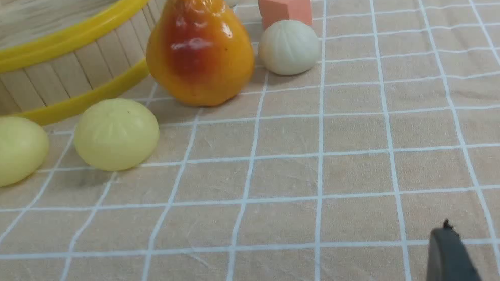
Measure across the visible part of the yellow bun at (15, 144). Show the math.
Actual size ≈ 4.8 cm
Opposite edges: (15, 117), (15, 183)
Size in pixels = 183 - 117 = 66 px
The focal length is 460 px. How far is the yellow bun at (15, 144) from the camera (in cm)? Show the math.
Depth = focal length · actual size / size in pixels = 460 · 4.8 / 66 = 33.5 cm
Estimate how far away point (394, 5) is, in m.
0.43
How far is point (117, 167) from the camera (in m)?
0.31
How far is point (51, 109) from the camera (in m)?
0.37
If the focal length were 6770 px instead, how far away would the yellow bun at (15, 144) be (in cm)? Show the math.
Depth = focal length · actual size / size in pixels = 6770 · 4.8 / 66 = 492.4 cm
